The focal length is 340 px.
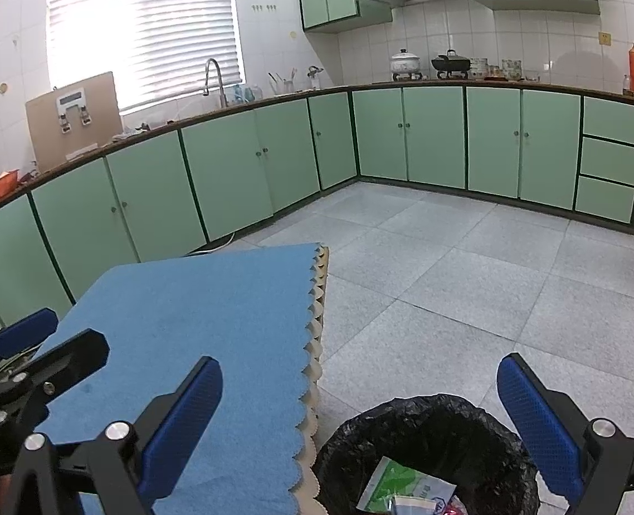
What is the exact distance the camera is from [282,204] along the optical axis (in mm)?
2268

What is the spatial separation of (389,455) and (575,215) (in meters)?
1.829

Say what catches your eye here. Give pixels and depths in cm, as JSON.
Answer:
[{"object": "trash bin", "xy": [521, 487], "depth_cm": 34.3}, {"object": "floor tiles", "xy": [499, 292], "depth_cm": 120.5}]

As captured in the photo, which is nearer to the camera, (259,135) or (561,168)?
(561,168)

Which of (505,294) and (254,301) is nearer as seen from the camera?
(254,301)

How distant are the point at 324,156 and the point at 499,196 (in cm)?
125.4

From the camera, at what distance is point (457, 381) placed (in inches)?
35.36

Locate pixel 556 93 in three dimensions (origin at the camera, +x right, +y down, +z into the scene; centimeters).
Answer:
(126.8, -91.0, 136.6)

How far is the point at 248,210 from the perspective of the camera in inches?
82.45

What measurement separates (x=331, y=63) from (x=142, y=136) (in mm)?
2075

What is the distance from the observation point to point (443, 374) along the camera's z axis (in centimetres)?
93.3

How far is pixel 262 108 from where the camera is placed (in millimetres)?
1958

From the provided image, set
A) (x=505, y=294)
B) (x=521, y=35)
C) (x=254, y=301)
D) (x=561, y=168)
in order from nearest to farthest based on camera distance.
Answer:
1. (x=254, y=301)
2. (x=505, y=294)
3. (x=561, y=168)
4. (x=521, y=35)

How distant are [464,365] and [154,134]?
1.744 m

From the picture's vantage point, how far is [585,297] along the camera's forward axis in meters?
1.051

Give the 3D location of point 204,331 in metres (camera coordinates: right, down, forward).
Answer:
(-0.166, 0.107, 0.474)

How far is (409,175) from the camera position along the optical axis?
94.01 inches

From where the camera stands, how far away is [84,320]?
0.565 metres
